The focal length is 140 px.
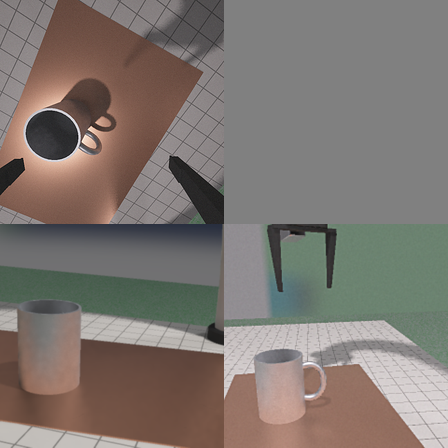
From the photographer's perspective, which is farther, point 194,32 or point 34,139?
point 194,32

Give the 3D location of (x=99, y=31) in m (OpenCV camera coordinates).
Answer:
(-0.022, -0.145, 0.255)

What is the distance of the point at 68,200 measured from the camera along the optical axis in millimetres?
328

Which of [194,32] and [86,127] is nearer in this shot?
[86,127]

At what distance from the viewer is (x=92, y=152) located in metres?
0.213

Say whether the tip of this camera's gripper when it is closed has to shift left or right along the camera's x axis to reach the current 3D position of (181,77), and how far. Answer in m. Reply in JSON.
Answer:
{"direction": "right", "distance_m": 0.142}

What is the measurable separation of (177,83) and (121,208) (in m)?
0.307

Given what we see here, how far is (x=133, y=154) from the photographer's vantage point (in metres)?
0.304

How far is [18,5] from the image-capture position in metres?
0.248

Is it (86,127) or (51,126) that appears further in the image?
(51,126)

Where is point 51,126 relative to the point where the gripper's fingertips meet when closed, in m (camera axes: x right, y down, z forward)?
(-0.104, -0.005, 0.174)

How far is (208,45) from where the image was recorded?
10.27 inches

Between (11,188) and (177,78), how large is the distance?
1.398 feet

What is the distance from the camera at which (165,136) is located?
29.8 cm

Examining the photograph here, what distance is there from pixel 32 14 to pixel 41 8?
0.062ft

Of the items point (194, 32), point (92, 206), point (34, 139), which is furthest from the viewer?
point (92, 206)

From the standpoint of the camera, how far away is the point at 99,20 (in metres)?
0.251

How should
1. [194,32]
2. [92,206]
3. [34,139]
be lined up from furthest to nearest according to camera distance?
[92,206], [194,32], [34,139]

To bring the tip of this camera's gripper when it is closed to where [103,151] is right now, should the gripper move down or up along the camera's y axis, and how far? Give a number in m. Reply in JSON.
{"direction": "down", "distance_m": 0.051}

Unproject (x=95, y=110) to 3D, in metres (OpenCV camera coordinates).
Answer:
(-0.032, -0.002, 0.285)

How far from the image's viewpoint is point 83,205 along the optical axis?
331 mm

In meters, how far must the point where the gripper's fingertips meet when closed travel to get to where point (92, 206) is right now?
0.305

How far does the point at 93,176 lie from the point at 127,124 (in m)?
0.140

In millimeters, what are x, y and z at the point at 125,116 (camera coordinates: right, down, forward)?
(28, 9, 287)

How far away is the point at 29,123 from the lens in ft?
0.634

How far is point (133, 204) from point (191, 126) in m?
0.222
